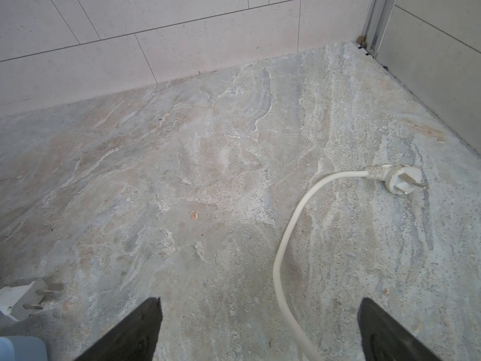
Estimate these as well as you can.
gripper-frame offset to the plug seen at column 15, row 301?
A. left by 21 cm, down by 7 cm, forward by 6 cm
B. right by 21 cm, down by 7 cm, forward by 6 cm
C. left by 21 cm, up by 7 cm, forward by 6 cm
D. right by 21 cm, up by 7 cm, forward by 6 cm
A.
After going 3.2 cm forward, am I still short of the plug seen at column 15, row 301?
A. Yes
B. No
A.
